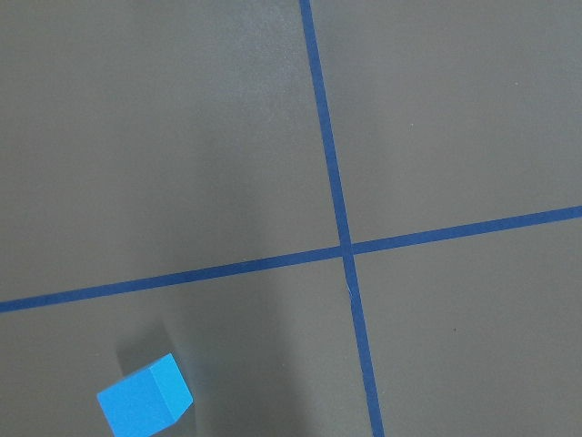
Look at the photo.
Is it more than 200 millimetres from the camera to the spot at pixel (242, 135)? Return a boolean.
True
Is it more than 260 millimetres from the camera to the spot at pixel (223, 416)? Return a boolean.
True
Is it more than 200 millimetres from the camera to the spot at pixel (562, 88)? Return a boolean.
True
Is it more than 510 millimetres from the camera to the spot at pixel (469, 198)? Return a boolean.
False
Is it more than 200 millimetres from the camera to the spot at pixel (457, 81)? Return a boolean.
True
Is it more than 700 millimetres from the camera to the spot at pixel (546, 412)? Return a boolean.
False
